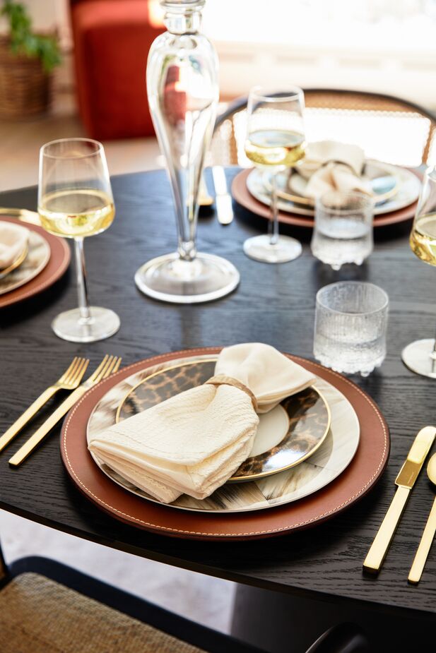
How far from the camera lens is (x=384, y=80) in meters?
5.00

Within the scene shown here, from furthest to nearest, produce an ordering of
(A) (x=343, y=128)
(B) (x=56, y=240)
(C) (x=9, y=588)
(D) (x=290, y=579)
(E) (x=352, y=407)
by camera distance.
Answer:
(A) (x=343, y=128) → (B) (x=56, y=240) → (C) (x=9, y=588) → (E) (x=352, y=407) → (D) (x=290, y=579)

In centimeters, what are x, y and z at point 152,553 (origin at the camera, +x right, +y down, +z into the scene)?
(-6, 22, 75)

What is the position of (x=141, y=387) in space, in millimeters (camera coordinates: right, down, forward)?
(-93, 75, 956)

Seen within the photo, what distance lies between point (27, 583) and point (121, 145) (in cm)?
352

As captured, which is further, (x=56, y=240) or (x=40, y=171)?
(x=56, y=240)

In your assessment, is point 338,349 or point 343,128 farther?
point 343,128

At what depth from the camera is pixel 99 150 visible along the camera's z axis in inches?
42.7

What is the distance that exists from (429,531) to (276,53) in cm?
475

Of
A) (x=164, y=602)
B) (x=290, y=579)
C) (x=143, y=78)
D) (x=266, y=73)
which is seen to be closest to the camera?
(x=290, y=579)

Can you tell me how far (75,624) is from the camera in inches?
43.1

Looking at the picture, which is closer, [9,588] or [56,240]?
[9,588]

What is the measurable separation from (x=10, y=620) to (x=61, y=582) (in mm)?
88

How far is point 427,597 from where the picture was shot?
707 millimetres

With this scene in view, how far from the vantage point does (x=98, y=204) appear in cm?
110

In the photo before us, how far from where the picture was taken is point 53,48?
14.9 feet

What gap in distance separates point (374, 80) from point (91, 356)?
4400mm

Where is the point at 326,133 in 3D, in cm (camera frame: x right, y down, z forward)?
(49, -87, 351)

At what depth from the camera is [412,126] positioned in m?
3.13

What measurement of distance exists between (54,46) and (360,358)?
409 centimetres

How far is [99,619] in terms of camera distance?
1.10 metres

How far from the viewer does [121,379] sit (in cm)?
100

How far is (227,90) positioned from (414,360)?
14.9 ft
